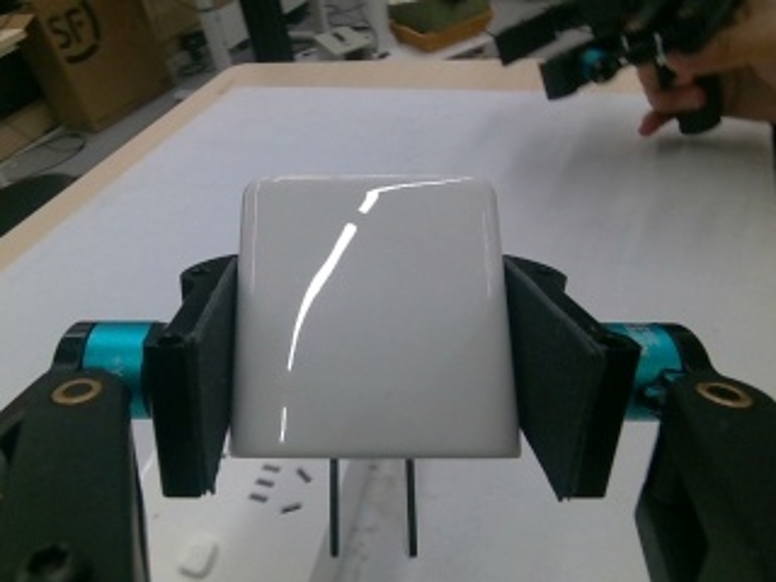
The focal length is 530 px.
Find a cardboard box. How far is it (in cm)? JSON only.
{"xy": [90, 49], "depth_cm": 235.7}
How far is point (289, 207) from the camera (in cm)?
8.6
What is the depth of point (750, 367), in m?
0.237
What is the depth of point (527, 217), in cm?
34.6
